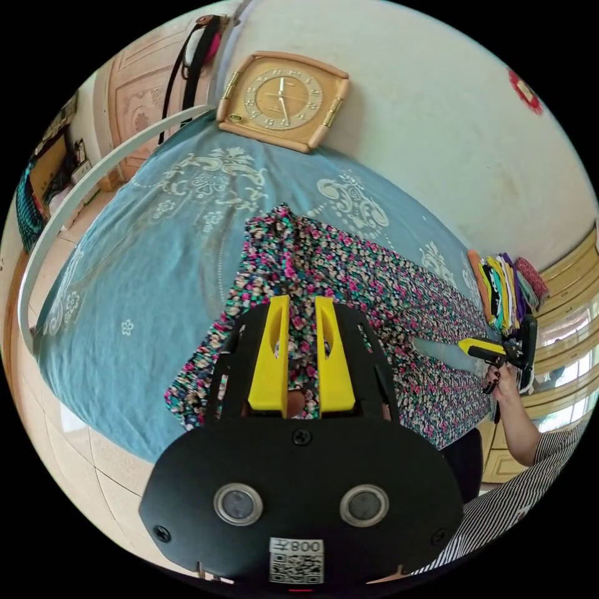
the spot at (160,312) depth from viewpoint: 215 millimetres
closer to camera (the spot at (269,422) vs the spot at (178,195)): the spot at (269,422)
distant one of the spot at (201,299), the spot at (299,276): the spot at (299,276)
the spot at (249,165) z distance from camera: 379 millimetres
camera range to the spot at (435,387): 350 millimetres
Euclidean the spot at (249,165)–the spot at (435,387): 777 millimetres
